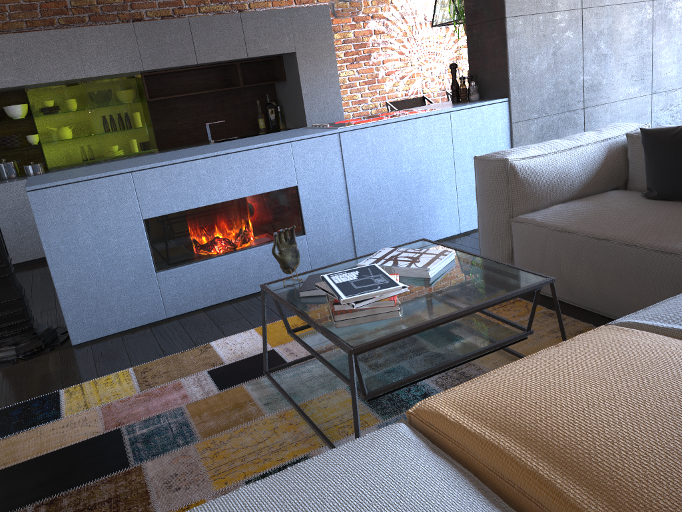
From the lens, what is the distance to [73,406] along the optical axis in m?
2.41

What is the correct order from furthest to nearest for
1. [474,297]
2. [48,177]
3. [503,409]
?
[48,177], [474,297], [503,409]

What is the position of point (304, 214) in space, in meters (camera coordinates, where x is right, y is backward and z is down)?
(-0.21, -3.46, -0.27)

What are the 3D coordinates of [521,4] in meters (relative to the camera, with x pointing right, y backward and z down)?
(1.17, -3.82, -1.65)

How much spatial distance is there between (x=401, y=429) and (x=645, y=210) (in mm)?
1780

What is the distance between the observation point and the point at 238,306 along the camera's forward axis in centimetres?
329

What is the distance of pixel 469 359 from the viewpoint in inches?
74.8

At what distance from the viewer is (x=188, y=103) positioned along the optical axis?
19.5 feet

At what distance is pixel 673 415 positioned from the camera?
114 cm

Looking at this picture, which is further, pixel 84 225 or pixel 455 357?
pixel 84 225

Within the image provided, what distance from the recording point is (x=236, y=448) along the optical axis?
1.96 metres

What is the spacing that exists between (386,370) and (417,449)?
0.68m

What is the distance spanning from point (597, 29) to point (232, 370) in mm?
3496

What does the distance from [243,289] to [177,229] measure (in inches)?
19.9

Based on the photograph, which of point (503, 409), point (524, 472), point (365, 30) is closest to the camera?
point (524, 472)

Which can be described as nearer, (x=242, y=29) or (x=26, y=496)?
(x=26, y=496)

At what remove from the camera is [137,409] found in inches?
90.9

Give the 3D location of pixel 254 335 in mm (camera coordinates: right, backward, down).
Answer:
(-419, -2845, 362)

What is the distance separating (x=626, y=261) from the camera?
232 cm

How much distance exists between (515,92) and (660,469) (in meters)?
3.34

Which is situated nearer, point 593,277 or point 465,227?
point 593,277

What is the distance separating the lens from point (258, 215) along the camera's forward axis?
3.35 meters

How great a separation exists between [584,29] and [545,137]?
30.8 inches
